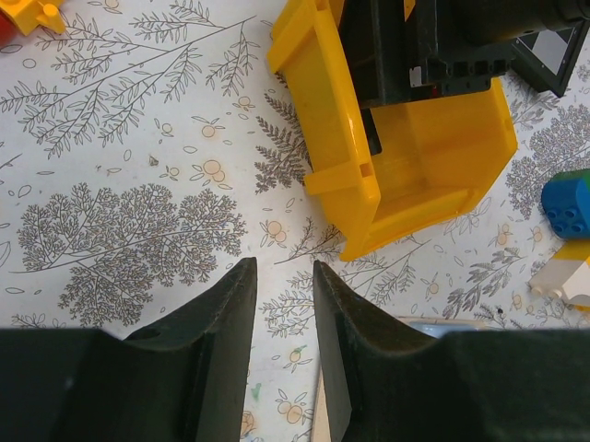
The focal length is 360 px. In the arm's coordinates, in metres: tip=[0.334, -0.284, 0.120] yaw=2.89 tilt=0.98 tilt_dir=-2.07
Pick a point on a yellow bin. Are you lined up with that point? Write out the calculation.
Yellow bin: pixel (447, 146)
Where the gripper would land if lowered straight down: (231, 258)
Error right in the image ~ 0.155 m
Error up in the image ~ 0.084 m
Image right, in the arm's axes = (cos(yaw), sin(yaw)) = (cos(2.89), sin(2.89)) = (-0.969, 0.249)
Image up, in the arm's axes = (-sin(yaw), cos(yaw)) = (-0.249, -0.969)
Move = error right * image right + error up * image up = 0.155 * (-0.969, 0.249) + 0.084 * (-0.249, -0.969) = (-0.171, -0.043) m
Target = tip + move = (0.334, -0.284) + (-0.171, -0.043) = (0.163, -0.327) m
Length of the move = sqrt((-0.171)**2 + (-0.043)**2) = 0.176 m
Lined up (within 0.02 m)? 0.176 >= 0.02, so no
